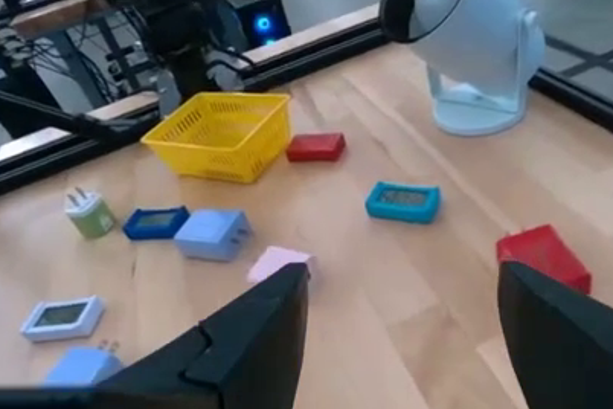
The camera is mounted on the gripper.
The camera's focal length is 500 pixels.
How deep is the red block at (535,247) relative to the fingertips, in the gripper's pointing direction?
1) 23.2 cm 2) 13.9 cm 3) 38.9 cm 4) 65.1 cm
1
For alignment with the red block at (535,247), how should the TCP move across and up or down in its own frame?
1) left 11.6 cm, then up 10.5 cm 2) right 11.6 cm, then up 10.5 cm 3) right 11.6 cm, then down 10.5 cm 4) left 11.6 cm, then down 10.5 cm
3
